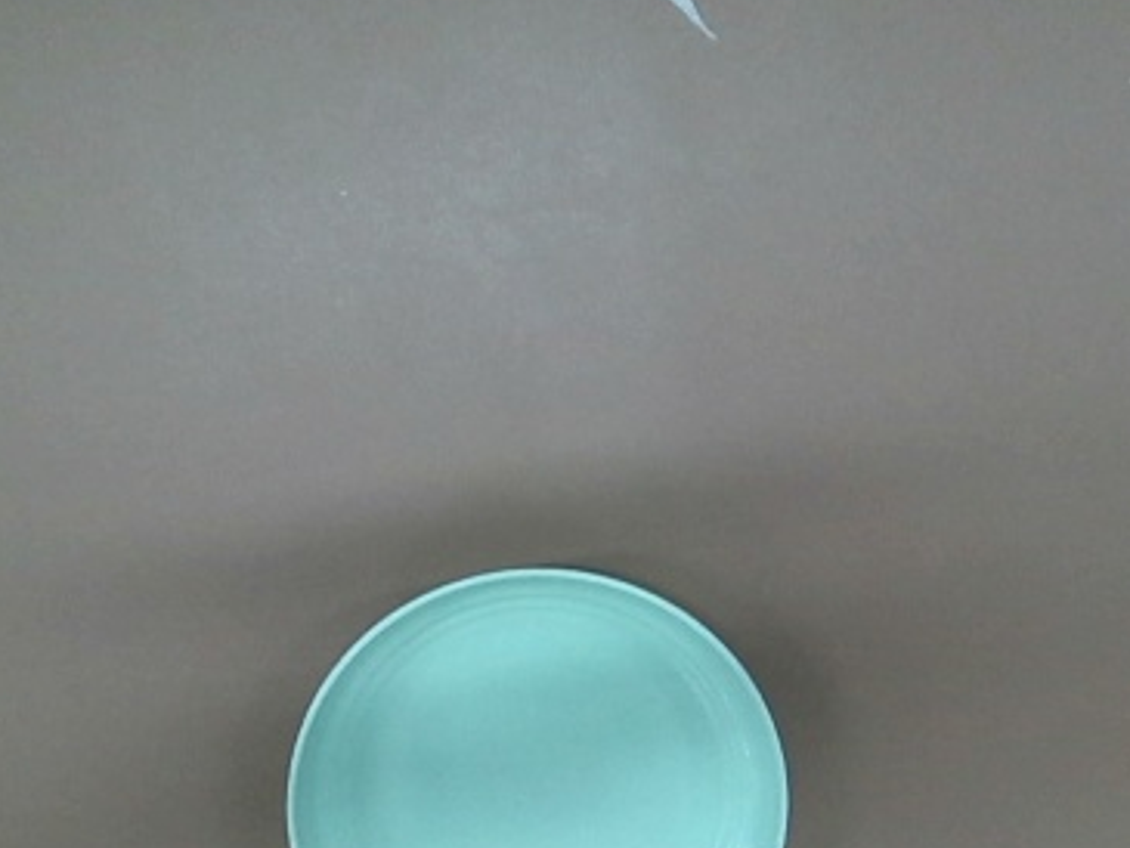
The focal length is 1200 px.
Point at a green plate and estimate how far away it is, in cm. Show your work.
Position in the image: (537, 809)
Edges: (289, 804), (784, 804)
Size in pixels = 784 − 289 = 495 px
Real size ≈ 19.7 cm
Distance = focal length × real size ÷ size in pixels = 1200 × 19.7 ÷ 495 = 47.8 cm
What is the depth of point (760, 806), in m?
0.48
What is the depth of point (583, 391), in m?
0.47
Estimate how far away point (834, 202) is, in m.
0.46
